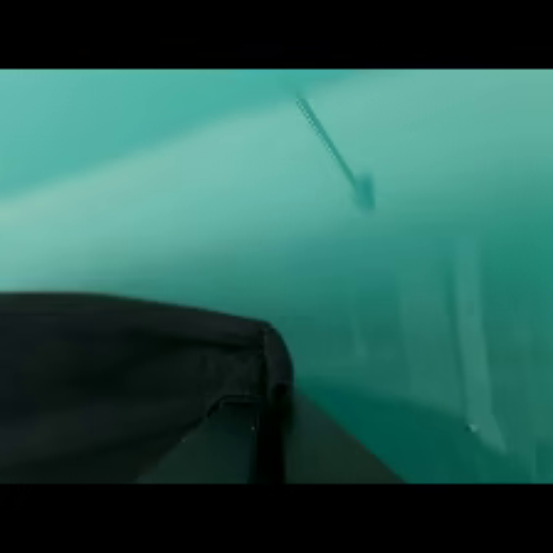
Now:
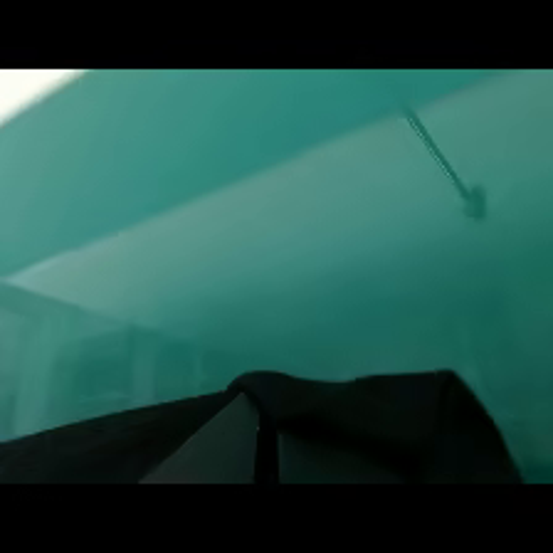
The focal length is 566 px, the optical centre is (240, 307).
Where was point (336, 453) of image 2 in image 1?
on the gripper
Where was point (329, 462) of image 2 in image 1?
on the gripper
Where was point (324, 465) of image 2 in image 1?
on the gripper
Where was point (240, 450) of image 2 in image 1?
on the gripper
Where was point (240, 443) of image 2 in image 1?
on the gripper
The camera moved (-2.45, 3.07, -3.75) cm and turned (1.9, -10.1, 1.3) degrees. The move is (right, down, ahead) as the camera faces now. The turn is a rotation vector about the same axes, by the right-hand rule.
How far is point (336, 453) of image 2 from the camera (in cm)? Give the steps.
Match in image 1: it moves with the camera, so can't triangulate
Estimated depth ≈ 11.5 cm
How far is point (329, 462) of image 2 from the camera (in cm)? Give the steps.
Match in image 1: it moves with the camera, so can't triangulate
Estimated depth ≈ 11.0 cm
